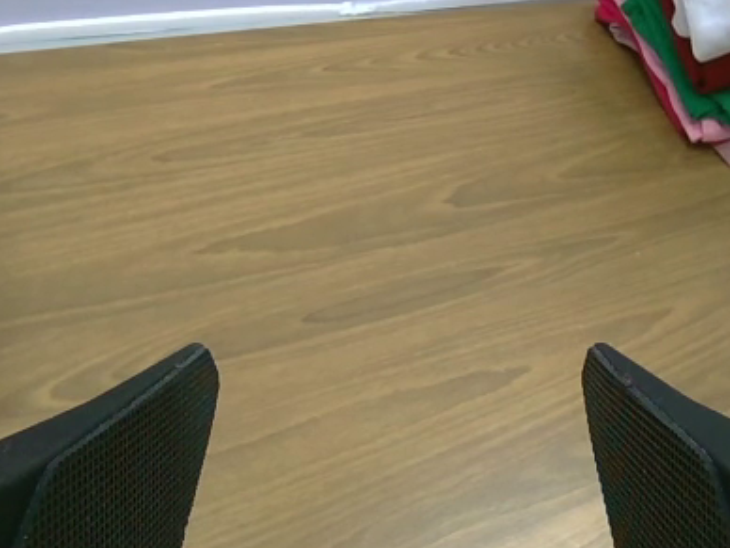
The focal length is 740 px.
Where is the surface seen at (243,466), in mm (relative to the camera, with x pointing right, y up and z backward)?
(-67, -108, -421)

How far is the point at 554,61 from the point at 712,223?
0.225m

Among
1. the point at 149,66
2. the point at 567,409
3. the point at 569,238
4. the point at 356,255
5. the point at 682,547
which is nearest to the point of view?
the point at 682,547

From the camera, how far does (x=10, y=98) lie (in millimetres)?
570

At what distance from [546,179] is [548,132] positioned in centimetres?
6.2

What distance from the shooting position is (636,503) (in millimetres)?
112

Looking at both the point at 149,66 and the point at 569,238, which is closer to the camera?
the point at 569,238

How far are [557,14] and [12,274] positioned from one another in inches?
22.78

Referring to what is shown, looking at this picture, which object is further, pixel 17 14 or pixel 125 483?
pixel 17 14

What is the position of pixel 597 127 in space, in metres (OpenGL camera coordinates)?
(0.212, 0.134, -0.654)

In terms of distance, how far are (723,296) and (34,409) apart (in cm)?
48.3

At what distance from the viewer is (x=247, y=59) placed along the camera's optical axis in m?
0.638

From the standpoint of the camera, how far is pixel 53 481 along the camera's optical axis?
0.297 feet

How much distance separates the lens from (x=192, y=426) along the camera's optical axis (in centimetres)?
14.0

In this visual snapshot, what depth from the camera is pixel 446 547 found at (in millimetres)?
407

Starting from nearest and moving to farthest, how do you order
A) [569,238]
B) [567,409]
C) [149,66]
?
1. [567,409]
2. [569,238]
3. [149,66]

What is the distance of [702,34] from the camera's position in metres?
0.562

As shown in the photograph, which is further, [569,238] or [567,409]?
[569,238]

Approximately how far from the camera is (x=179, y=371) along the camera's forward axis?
0.134 metres

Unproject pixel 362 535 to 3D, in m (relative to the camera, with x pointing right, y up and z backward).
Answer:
(-0.001, -0.143, -0.406)

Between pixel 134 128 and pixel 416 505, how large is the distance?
349 mm

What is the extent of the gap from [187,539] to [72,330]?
14.9 centimetres

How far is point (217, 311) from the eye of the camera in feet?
1.578
